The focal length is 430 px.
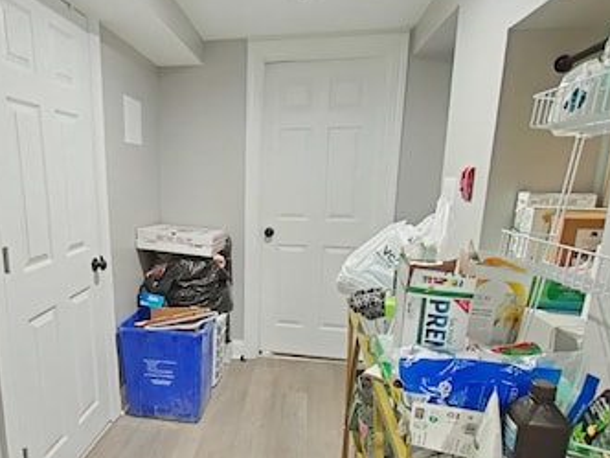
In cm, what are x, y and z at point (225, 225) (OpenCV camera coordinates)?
(-63, -2, 310)

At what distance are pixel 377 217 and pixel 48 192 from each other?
2.16 meters

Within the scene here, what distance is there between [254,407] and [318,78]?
2.21 metres

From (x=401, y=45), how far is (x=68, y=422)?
2905 millimetres

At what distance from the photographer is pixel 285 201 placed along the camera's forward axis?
3150mm

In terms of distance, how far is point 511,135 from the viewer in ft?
5.30

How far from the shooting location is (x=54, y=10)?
1.70 metres

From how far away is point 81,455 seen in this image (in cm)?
189

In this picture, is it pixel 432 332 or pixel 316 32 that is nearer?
pixel 432 332

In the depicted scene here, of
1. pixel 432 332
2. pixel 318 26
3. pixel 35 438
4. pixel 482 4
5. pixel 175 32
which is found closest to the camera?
pixel 432 332

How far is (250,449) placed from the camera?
2.13 meters

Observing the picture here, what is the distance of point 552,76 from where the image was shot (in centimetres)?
159

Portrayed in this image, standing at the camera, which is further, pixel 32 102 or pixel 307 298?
pixel 307 298

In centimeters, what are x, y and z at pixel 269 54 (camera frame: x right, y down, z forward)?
(-29, -115, 298)

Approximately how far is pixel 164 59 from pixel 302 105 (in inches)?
38.3

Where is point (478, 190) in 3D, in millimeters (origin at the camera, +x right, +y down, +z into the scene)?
(589, -124, 1721)

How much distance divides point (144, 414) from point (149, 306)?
25.8 inches

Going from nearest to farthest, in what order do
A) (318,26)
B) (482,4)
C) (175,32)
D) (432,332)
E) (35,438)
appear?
(432,332), (35,438), (482,4), (175,32), (318,26)

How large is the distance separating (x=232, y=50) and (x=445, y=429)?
110 inches

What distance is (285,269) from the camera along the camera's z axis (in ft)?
10.6

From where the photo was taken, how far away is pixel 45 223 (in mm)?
1619

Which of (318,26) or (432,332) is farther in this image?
(318,26)

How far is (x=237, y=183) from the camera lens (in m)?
3.06
